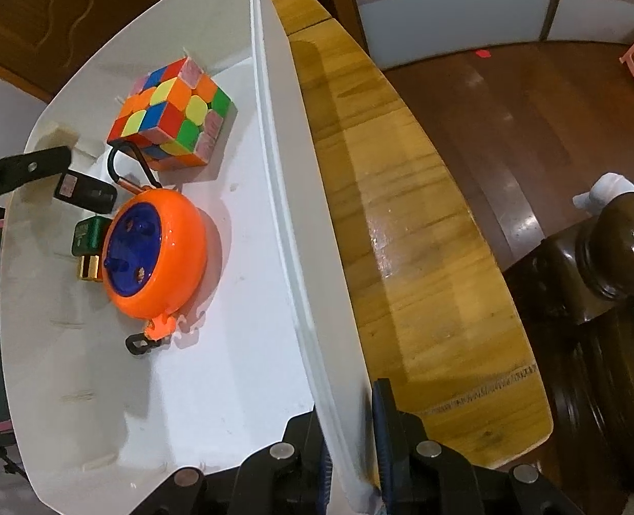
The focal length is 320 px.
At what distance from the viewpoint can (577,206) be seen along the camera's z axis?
1.200 ft

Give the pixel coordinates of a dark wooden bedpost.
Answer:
(631, 248)

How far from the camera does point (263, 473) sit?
6.2cm

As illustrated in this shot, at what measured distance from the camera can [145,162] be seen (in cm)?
18.1

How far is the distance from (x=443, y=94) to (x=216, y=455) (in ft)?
3.587

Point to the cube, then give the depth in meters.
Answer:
(170,115), 0.158 meters

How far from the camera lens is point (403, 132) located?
0.542ft

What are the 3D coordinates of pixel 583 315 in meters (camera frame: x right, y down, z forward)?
(0.314, 0.056, 0.273)

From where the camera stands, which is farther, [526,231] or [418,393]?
[526,231]

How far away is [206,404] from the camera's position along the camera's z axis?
0.164 meters

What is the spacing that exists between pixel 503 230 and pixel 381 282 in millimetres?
764

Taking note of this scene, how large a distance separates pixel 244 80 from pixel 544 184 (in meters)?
0.885

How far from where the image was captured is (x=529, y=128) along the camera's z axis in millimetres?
781

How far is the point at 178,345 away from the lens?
0.178m

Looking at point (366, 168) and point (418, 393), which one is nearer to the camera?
point (418, 393)

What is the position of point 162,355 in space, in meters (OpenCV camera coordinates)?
(-0.102, 0.059, 0.181)

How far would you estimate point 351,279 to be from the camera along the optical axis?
155 mm

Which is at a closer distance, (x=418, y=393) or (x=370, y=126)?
(x=418, y=393)
